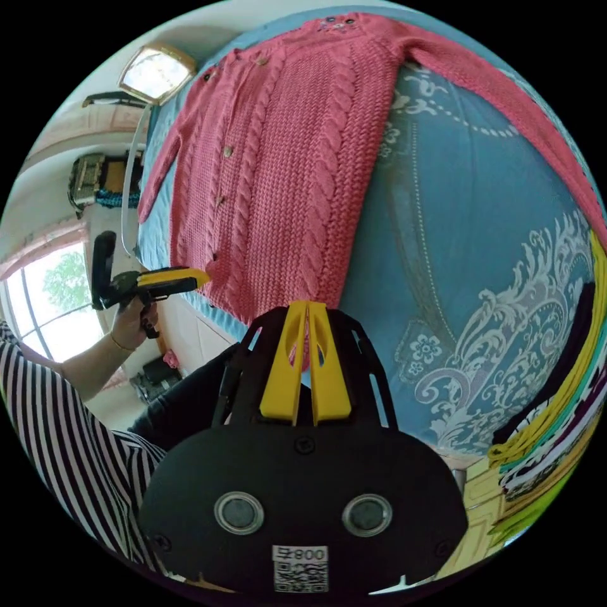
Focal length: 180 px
(1) What's the distance from my viewpoint to the point at x=231, y=257? Reply in plain English.
Solution: Its depth is about 22.9 centimeters.
(2) What's the distance from my viewpoint to the point at x=279, y=209? Reply in plain English.
Solution: Its depth is about 17.7 centimeters.
(3) What's the distance from my viewpoint to the point at x=403, y=216? Reply in plain English.
Solution: Its depth is about 14.1 centimeters.
(4) What's the distance from my viewpoint to the point at x=445, y=187? Reply in plain English.
Solution: Its depth is about 11.0 centimeters.
(5) What's the distance from my viewpoint to the point at x=385, y=181? Reply in plain English.
Solution: Its depth is about 13.6 centimeters.
(6) What's the distance from my viewpoint to the point at x=403, y=242? Reply in plain English.
Solution: Its depth is about 14.9 centimeters.
